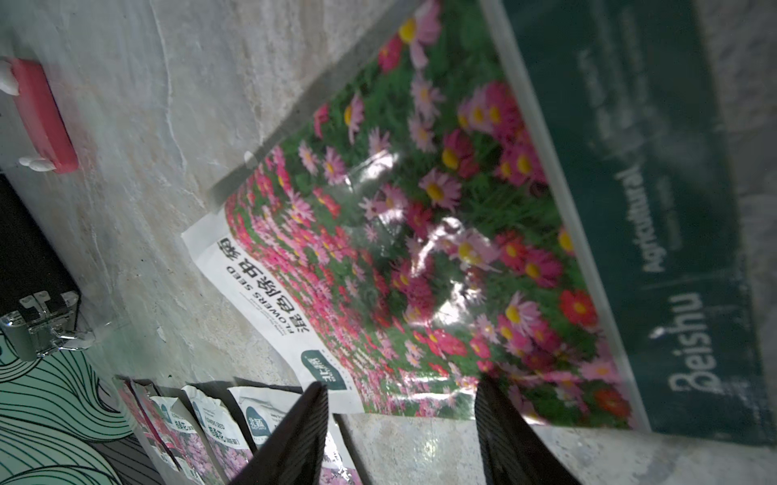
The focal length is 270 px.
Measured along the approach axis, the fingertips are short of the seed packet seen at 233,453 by seven centimetres.
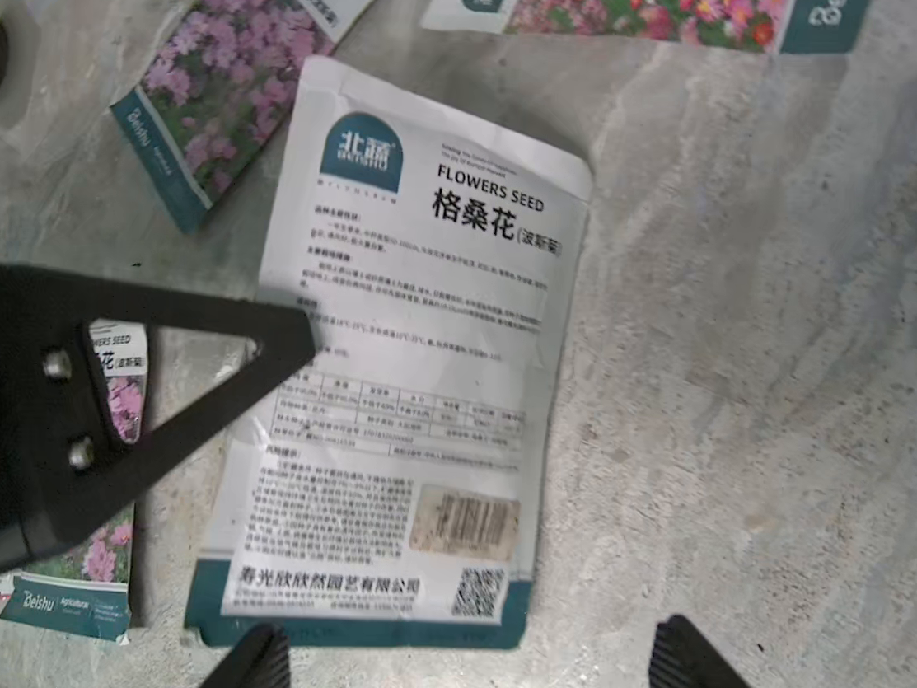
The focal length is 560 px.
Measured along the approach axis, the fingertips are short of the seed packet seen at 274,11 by twenty-eight centimetres.
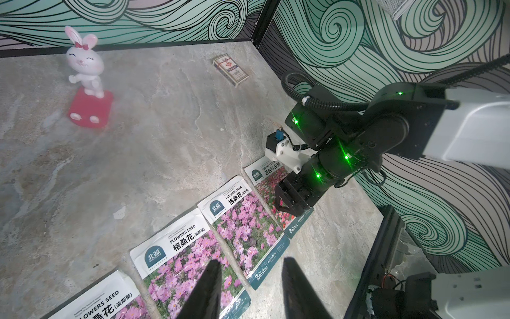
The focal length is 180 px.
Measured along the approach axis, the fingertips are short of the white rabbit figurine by twenty-four centimetres.
